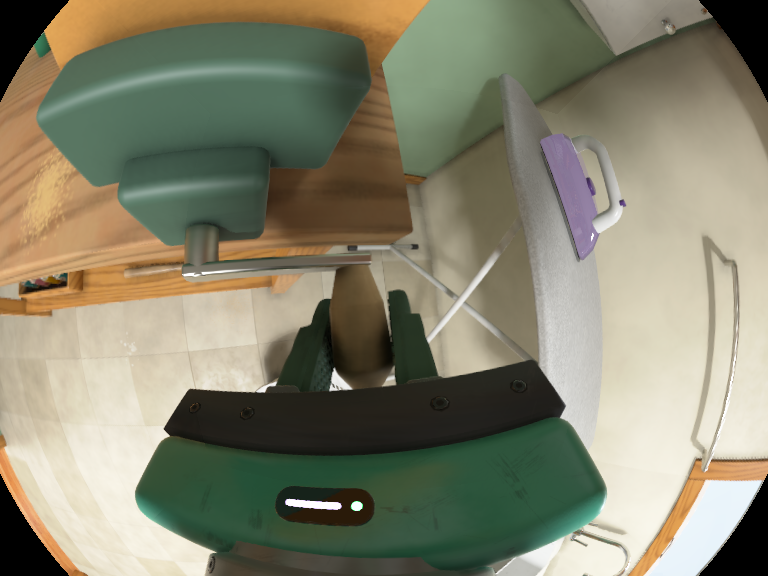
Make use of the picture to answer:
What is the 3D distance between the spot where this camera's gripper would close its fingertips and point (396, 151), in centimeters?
15.0

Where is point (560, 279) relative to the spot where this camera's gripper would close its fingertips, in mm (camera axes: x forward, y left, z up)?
(248, -340, 28)

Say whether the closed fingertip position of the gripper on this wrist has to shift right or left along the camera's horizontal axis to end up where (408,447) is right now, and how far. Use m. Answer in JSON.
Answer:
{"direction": "right", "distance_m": 0.017}

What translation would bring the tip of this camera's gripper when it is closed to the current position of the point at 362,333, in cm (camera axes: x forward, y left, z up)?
(-4.4, -0.3, -0.7)

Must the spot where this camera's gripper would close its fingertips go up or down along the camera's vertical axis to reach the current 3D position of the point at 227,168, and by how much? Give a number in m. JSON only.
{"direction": "up", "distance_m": 0.051}

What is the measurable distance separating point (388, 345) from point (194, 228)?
0.099 m

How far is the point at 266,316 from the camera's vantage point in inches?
37.98

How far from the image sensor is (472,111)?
29.83 inches

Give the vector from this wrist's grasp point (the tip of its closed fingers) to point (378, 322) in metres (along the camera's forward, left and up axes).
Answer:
(-0.039, -0.009, -0.003)

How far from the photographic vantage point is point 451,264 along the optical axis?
4.044ft

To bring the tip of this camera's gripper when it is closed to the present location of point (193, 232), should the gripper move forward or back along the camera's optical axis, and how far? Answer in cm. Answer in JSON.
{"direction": "back", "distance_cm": 6.9}

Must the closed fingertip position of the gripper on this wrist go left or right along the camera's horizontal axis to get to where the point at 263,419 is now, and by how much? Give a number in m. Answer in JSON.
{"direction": "left", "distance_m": 0.019}

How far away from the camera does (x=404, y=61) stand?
520mm

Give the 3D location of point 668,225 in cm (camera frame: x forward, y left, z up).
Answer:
(37.3, -77.9, 17.1)

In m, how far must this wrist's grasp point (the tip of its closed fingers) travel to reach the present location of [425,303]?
1.197

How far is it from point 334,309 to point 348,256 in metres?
0.025

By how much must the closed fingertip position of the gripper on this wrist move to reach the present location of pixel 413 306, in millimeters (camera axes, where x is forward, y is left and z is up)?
(1137, -161, -81)

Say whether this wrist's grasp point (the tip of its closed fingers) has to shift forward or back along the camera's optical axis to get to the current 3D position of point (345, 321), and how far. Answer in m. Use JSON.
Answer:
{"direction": "back", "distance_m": 0.043}

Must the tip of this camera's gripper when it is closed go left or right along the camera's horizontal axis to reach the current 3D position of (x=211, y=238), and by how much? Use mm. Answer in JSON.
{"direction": "left", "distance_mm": 59}
